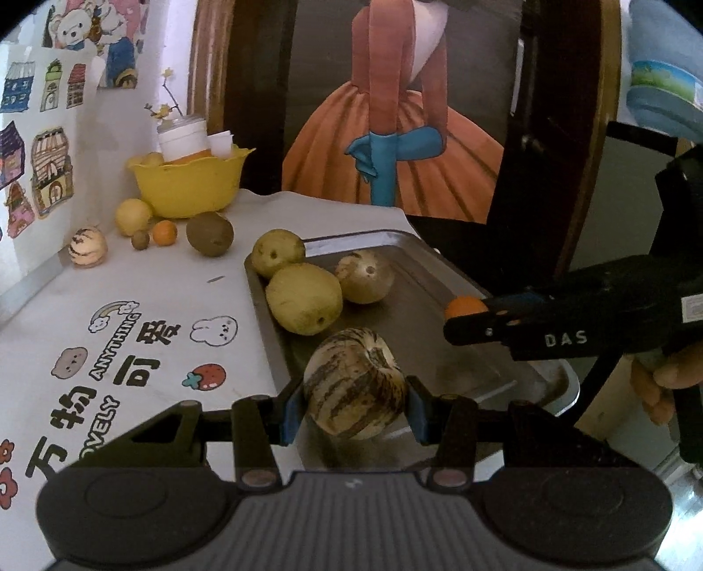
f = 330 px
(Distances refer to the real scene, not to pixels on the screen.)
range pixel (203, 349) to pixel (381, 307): 15.5 cm
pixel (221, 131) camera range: 51.7 cm
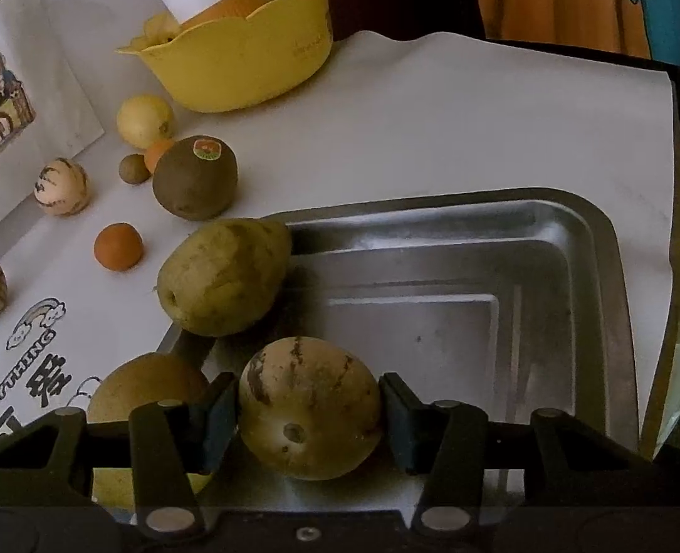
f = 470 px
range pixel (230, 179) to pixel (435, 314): 16.3 cm
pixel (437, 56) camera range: 37.9 cm
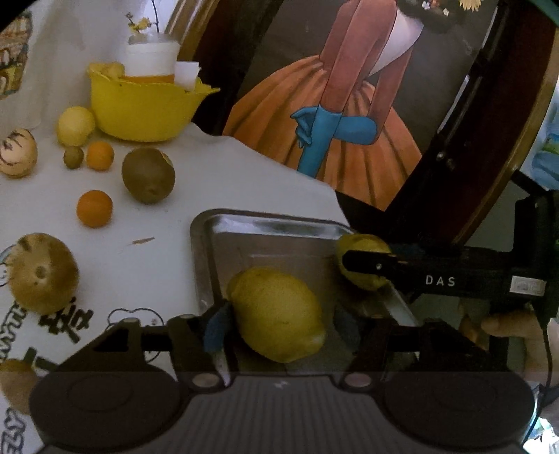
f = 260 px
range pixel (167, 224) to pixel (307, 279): 14.1 cm
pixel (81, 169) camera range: 22.1 cm
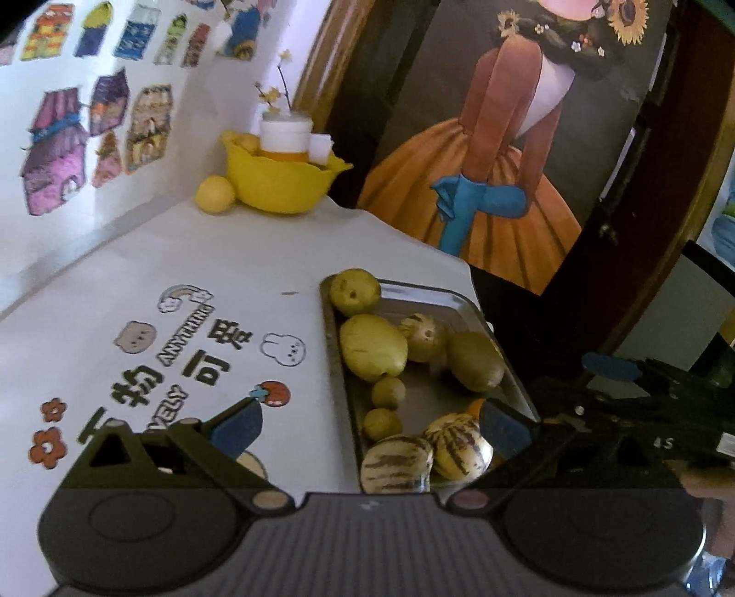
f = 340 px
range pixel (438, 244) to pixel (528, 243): 25.5 cm
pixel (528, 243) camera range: 84.3 cm
